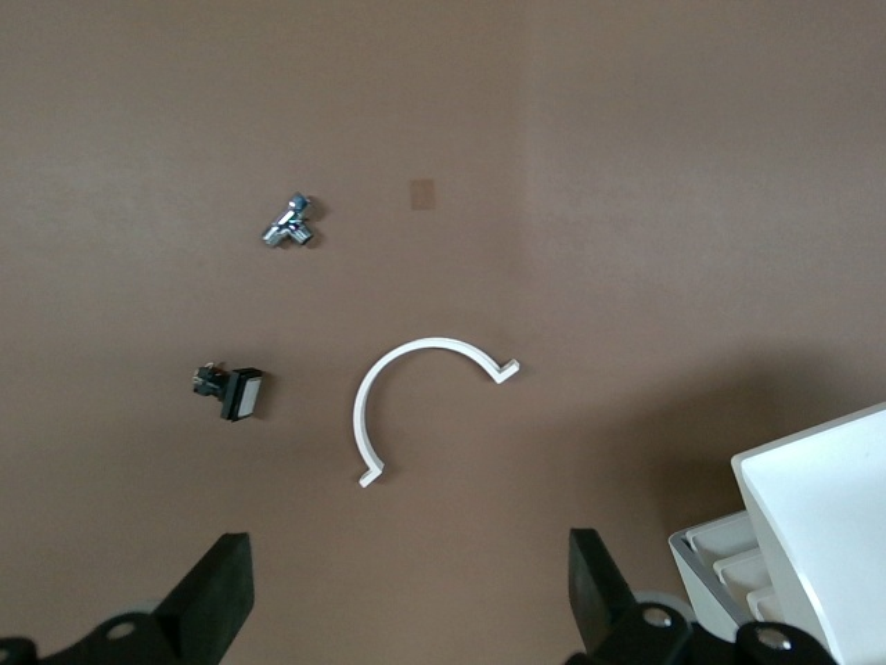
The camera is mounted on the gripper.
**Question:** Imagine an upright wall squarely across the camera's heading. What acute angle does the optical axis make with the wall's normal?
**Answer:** 85 degrees.

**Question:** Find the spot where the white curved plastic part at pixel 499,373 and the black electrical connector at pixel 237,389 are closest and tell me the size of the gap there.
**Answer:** 3.8 inches.

